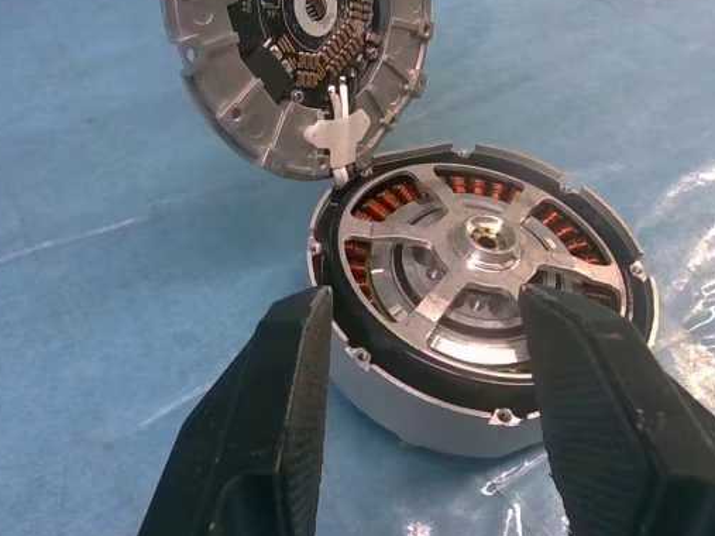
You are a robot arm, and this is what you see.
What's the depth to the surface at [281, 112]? About 0.140 metres
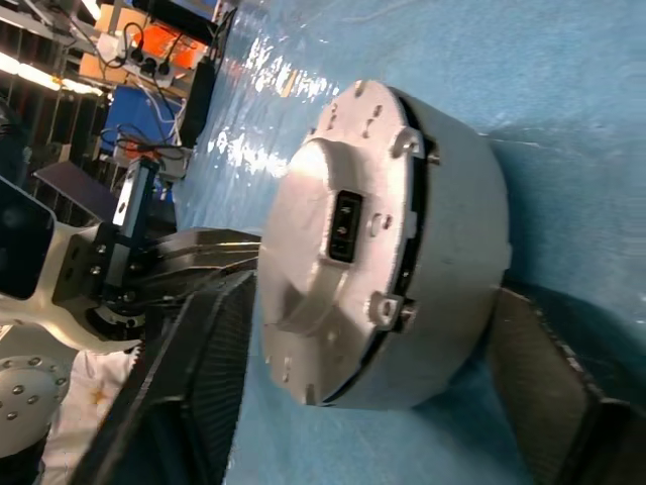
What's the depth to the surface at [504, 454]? About 0.087 metres
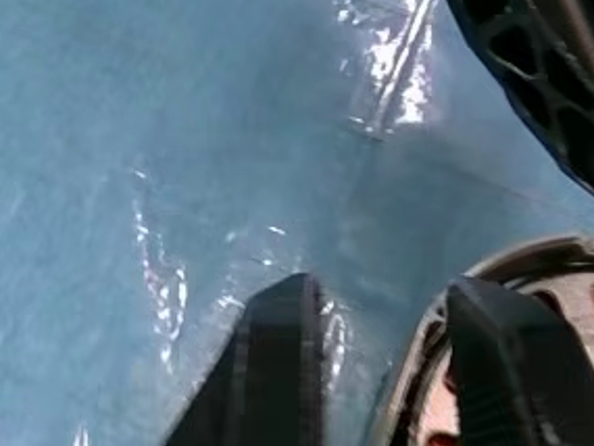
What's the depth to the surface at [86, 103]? About 0.196 metres
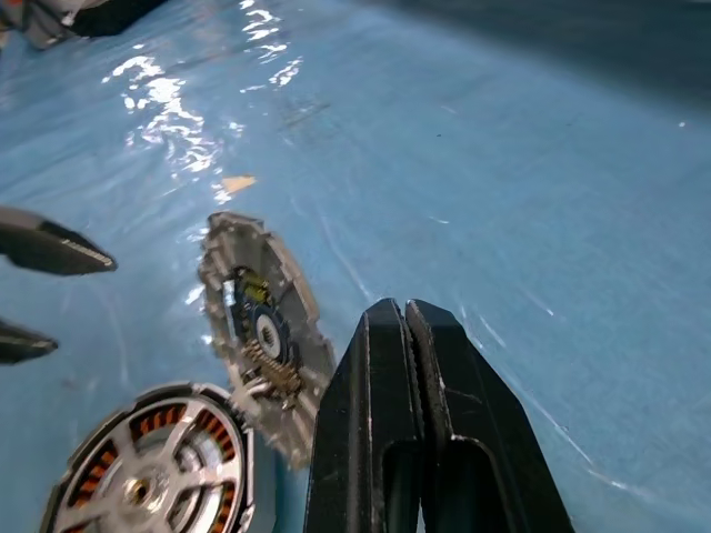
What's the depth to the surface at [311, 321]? About 0.126 metres
